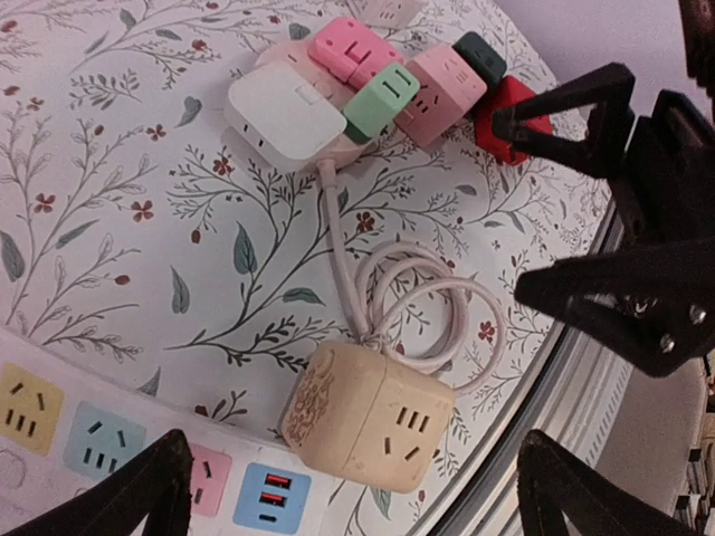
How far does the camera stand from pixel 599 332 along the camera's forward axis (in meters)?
0.113

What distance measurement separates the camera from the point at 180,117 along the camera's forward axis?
0.722 feet

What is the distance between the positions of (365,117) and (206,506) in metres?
0.228

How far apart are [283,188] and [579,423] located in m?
0.357

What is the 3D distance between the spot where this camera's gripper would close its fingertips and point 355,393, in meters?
0.053

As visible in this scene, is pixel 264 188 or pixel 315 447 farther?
pixel 264 188

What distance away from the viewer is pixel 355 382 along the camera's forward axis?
148mm

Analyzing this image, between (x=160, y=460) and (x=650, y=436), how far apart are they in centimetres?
61.5

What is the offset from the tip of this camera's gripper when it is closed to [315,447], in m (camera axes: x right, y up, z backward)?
(-0.016, -0.022, -0.049)

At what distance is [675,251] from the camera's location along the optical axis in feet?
0.277

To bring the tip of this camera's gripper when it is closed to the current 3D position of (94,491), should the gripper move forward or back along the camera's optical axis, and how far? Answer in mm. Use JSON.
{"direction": "back", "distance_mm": 36}

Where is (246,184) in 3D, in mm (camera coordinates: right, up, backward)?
(-68, 49, -230)

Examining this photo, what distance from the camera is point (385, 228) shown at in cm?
27.0

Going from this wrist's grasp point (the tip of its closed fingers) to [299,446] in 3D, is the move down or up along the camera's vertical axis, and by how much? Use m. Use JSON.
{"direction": "down", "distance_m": 0.027}

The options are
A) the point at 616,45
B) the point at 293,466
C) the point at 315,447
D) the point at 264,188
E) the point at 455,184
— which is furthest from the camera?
the point at 616,45

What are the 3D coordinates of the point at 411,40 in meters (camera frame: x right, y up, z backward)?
(0.062, 0.237, -0.357)

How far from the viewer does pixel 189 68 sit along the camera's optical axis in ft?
0.760

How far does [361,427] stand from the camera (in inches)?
5.66

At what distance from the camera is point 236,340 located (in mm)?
203

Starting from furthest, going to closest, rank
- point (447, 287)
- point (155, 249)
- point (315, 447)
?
point (447, 287) > point (155, 249) > point (315, 447)

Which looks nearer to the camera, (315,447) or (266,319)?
(315,447)

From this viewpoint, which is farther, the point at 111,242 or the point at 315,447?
the point at 111,242

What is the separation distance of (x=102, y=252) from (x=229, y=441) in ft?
0.400

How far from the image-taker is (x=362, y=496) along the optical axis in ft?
0.680

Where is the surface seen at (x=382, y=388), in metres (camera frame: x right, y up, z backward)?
(0.012, -0.051, -0.149)

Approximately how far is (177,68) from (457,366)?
0.976ft

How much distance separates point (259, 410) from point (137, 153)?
0.169 meters
